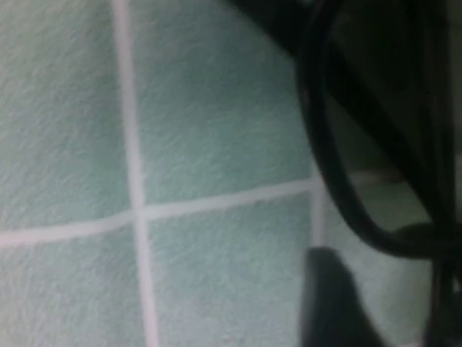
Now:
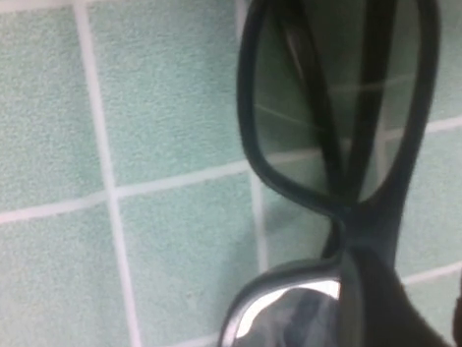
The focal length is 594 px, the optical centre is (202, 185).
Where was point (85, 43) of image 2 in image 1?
[119, 21]
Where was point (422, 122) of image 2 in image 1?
out of view
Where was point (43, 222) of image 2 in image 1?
[53, 246]
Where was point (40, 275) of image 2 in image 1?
[46, 312]
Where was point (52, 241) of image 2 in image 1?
[63, 270]
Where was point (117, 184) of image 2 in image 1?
[147, 202]
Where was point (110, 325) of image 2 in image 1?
out of view
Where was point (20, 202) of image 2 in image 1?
[25, 220]
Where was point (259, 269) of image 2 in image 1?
hidden
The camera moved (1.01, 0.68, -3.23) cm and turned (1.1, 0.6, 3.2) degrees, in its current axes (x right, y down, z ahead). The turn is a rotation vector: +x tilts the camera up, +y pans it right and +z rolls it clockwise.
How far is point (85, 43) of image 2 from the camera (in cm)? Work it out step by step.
In image 1: (119, 21)
Lens distortion: small
With the camera's turn undone = (119, 21) rotated by (-1.1, -0.6, -3.2) degrees = (104, 38)
Parallax in x = 104 − 85 = 19 px
Pixels from centre = 104 − 202 = -98 px
Depth = (focal length × move right − pixels from centre × move ahead) ÷ parallax = (594 × 1.01 − (-98) × (-3.23)) ÷ 19 = (599.94 − 316.54) ÷ 19 = 283.4 ÷ 19 = 14.9 cm
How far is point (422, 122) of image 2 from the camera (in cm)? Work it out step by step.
In image 1: out of view, so can't triangulate
Depth by eye ≈ 17.2 cm
